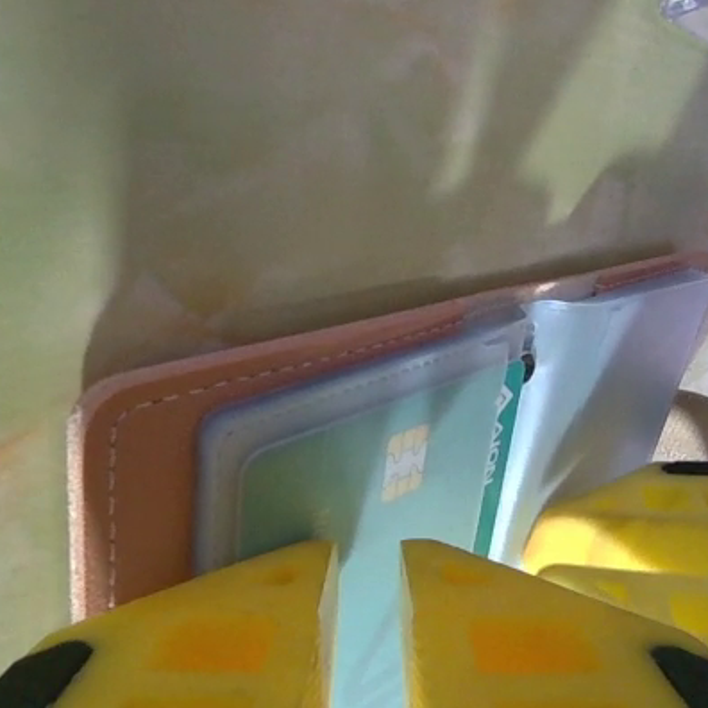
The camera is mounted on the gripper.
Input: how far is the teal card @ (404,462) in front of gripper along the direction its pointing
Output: 0.3 inches.
